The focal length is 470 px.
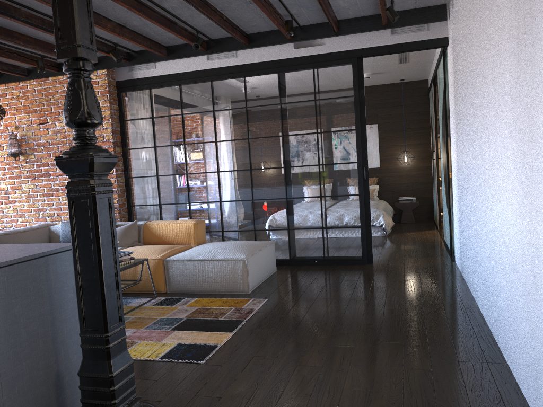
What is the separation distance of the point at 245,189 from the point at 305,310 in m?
2.30

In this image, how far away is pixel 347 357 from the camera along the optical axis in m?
2.83

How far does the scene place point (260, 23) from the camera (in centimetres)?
502

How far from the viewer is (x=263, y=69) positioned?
5.57 meters

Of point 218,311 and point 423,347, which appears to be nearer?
point 423,347

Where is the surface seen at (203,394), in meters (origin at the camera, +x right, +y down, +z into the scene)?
(-0.36, 0.99, 2.47)

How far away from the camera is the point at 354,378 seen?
2.54 m

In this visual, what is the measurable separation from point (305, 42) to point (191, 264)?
9.48 ft

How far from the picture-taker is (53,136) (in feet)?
20.5

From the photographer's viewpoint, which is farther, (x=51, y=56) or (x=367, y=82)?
(x=367, y=82)

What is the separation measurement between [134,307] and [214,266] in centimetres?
82

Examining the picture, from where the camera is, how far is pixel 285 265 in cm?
572

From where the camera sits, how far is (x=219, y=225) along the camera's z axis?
5.93 metres

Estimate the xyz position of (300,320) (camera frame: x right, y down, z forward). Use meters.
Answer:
(0.22, 0.87, 3.59)

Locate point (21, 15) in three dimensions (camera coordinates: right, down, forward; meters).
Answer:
(-2.21, -1.69, 4.16)

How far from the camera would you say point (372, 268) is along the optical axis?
17.2 ft

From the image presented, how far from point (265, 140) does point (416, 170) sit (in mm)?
4621

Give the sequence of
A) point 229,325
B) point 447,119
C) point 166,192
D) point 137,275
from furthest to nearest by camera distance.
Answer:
point 166,192, point 447,119, point 137,275, point 229,325

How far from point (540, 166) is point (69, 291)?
7.15ft

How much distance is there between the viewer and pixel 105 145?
6.04 meters

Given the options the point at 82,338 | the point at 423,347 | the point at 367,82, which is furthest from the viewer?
the point at 367,82

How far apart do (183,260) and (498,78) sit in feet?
10.6

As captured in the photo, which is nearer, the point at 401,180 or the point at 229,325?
the point at 229,325
